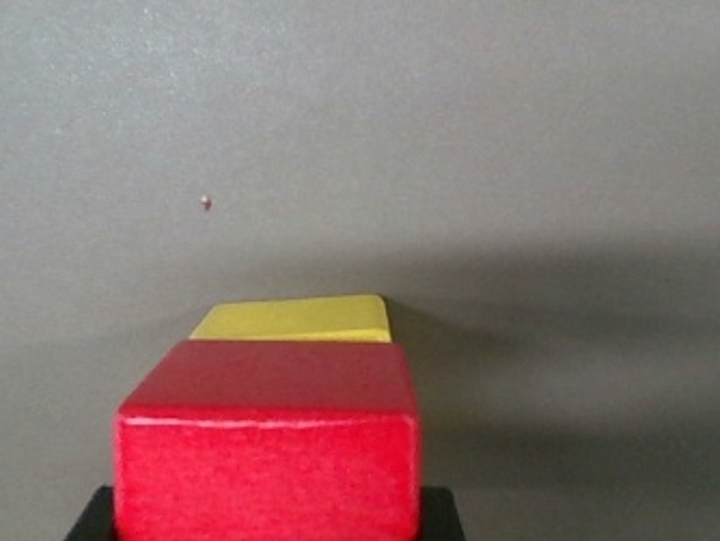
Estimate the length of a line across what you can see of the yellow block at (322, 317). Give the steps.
Real size ≈ 5.1 cm
Edge pixels: (203, 317), (389, 317)
Size in pixels = 389 - 203 = 186 px
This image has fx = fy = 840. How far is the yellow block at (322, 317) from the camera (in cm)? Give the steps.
Distance from the camera = focal length × real size / size in pixels = 840 × 5.1 / 186 = 23.0 cm
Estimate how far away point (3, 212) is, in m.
0.239
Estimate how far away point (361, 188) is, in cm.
23.6
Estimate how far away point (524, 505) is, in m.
0.246
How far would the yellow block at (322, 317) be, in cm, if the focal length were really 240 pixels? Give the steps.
Distance from the camera = focal length × real size / size in pixels = 240 × 5.1 / 186 = 6.6 cm
